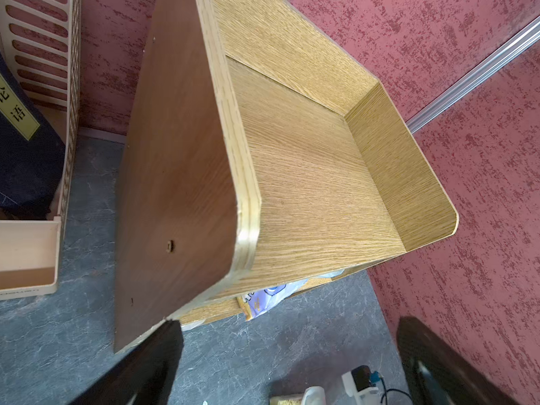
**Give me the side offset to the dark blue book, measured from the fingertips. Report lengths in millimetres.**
left 364 mm

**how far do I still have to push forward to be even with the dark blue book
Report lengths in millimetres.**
243 mm

